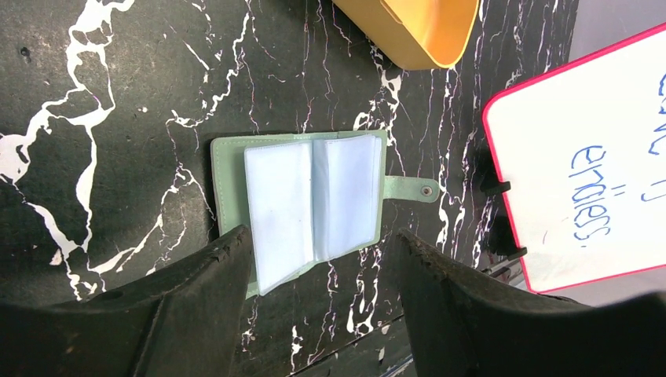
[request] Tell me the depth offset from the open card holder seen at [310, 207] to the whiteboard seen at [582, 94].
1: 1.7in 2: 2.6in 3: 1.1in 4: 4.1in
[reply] 4
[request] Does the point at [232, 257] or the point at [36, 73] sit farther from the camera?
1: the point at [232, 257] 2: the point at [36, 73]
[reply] 2
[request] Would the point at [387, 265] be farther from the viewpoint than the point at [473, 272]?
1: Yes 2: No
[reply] 1
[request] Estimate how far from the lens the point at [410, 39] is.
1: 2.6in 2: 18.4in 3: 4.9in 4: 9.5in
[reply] 4
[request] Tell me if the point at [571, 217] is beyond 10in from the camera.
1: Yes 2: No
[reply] 1
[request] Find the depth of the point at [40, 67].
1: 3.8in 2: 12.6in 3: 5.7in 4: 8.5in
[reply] 3
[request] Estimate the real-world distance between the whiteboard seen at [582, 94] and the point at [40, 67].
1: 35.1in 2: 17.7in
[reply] 2
